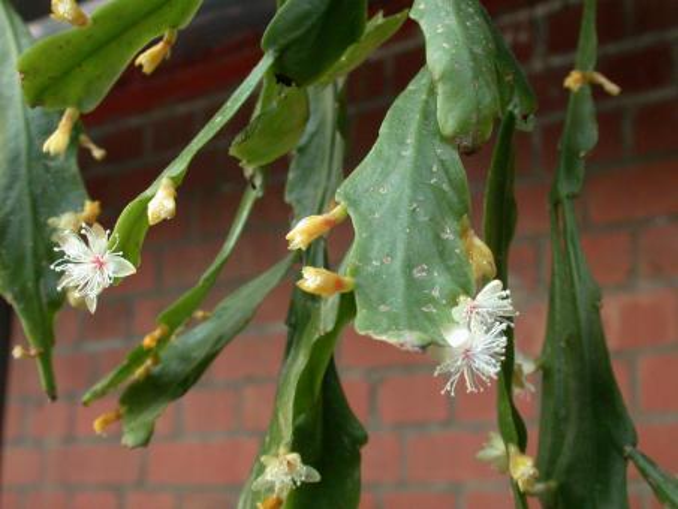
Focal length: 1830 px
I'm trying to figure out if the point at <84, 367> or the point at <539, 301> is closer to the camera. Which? The point at <539, 301>.
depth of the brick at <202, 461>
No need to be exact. ~3.5 metres.
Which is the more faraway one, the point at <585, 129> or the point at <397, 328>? The point at <585, 129>.
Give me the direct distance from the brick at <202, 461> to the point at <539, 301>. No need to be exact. ~0.8 metres.
